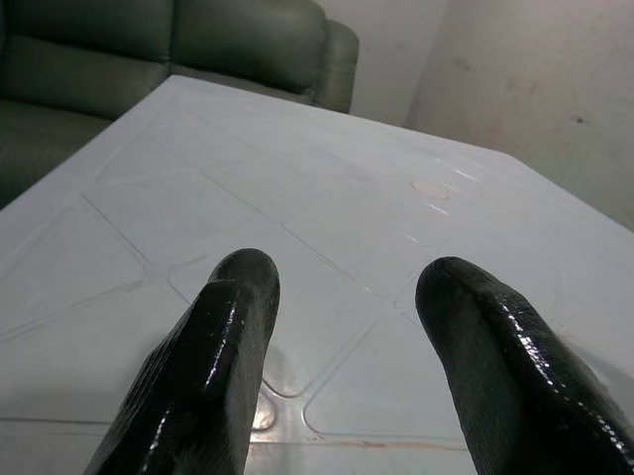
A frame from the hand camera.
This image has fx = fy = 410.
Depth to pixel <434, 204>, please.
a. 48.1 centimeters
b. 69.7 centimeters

a

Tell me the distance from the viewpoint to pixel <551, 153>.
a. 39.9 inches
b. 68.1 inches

a

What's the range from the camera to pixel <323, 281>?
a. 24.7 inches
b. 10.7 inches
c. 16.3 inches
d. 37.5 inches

b

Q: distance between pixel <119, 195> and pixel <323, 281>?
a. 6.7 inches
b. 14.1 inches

a

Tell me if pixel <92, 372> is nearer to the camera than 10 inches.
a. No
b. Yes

b

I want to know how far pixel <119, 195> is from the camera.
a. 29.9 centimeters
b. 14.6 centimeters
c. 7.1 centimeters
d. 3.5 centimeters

a

